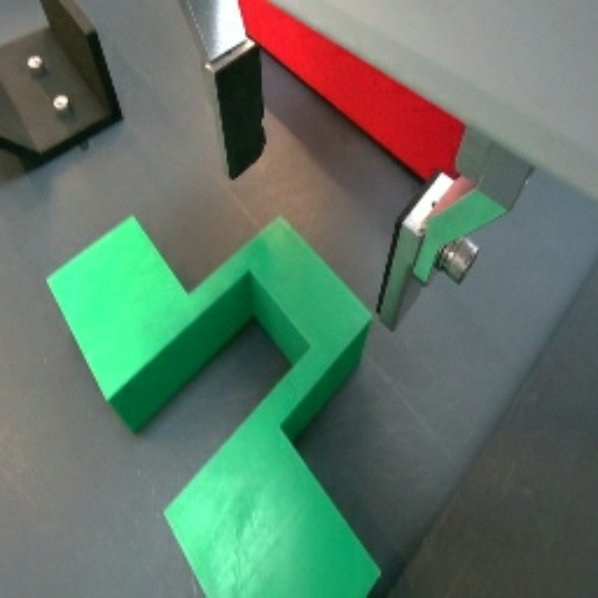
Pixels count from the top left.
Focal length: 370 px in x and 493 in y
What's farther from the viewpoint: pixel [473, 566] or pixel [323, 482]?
pixel [323, 482]
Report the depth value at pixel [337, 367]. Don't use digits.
one hundred fifty-eight millimetres
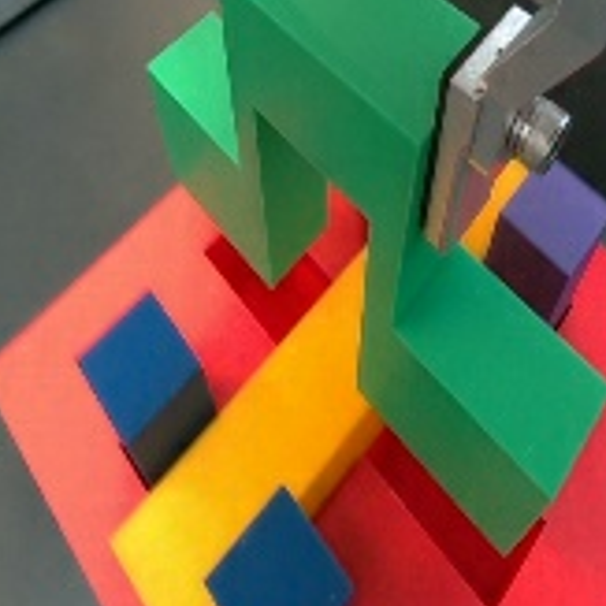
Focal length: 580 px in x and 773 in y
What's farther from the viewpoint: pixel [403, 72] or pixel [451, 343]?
pixel [451, 343]
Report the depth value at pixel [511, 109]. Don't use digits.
one hundred two millimetres
